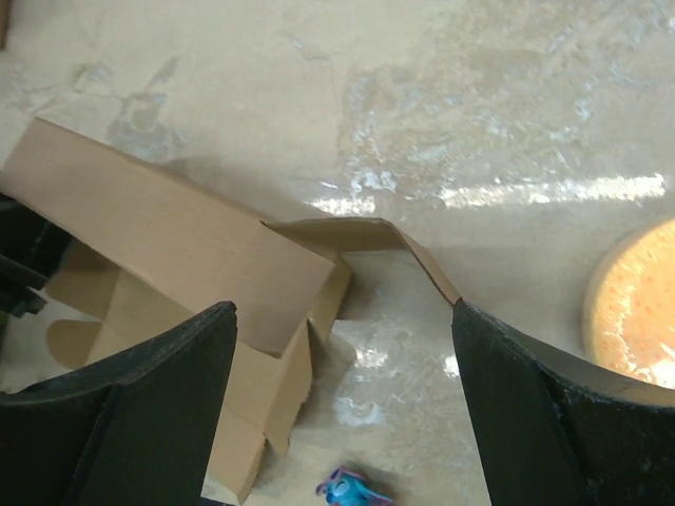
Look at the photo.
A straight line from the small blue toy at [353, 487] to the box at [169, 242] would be 0.175 metres long.
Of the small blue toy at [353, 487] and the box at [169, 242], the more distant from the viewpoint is the small blue toy.
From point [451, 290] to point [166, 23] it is 0.298 metres.
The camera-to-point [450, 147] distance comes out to 0.239 metres.
